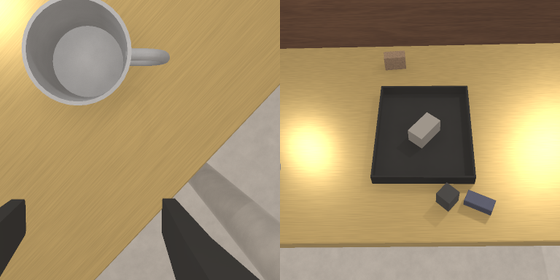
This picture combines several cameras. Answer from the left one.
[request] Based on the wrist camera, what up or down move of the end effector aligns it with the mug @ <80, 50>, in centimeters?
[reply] Up 10 cm.
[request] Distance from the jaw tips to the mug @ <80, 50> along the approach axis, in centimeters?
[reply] 20 cm.
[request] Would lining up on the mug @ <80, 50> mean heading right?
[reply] No.
